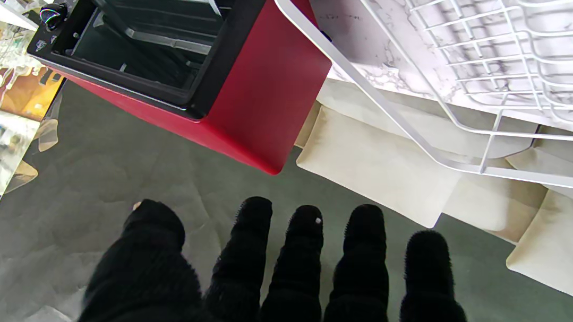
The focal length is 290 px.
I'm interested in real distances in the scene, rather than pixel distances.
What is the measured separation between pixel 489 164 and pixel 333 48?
0.438m

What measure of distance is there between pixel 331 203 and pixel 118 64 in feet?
1.494

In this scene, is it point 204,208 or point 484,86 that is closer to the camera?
point 484,86

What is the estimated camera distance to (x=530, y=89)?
32.2cm

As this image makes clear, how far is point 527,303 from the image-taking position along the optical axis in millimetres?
455

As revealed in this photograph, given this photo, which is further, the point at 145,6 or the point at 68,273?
the point at 68,273

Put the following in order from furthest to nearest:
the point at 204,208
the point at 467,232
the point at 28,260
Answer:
1. the point at 28,260
2. the point at 204,208
3. the point at 467,232

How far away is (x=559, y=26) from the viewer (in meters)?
0.245

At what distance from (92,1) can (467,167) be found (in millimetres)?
509

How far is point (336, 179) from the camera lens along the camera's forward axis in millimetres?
619

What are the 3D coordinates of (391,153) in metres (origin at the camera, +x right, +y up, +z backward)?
(0.211, 0.015, -0.589)

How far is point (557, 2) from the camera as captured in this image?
0.229m

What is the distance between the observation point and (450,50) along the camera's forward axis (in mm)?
325

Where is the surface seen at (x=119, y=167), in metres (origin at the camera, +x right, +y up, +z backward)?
(-0.459, -0.018, -0.784)

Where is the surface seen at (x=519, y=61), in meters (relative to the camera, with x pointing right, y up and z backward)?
(0.230, 0.098, -0.297)

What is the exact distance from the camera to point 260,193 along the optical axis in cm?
67.4

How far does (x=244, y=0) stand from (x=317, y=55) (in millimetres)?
138

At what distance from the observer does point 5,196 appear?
85.0 cm

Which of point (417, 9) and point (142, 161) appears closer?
point (417, 9)

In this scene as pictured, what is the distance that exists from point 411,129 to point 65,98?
3.297 feet

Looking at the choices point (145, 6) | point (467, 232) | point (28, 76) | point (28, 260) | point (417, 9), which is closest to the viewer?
point (417, 9)

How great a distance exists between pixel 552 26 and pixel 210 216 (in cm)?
64.7

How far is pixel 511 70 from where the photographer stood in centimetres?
31.2
